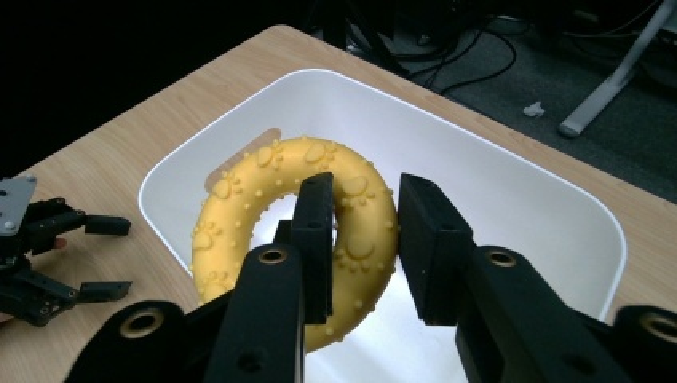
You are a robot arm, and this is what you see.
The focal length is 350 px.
The depth of point (581, 109) is 4 feet.
Relative to the camera, point (570, 40) sits at a depth of 5 feet.
Depth-wise, of point (229, 225) and point (529, 63), the nearer is point (229, 225).
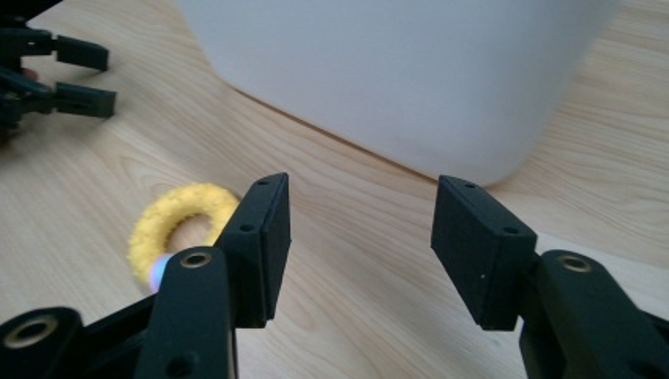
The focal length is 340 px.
Depth-wise, of the white bin located at (395, 71) and point (625, 157), the nearer is the white bin located at (395, 71).
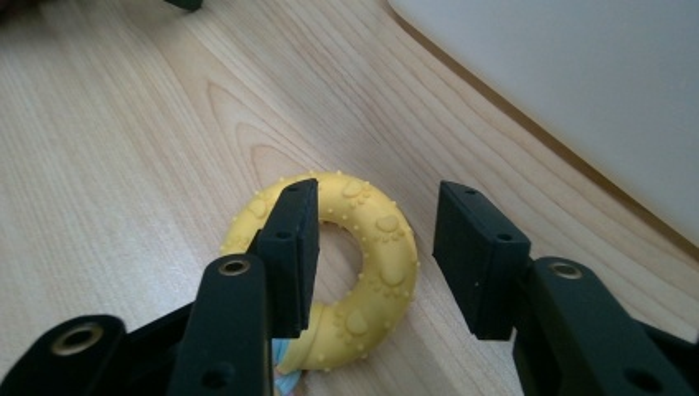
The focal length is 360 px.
Depth-wise, of point (91, 292) and point (302, 220), the nearer is point (302, 220).
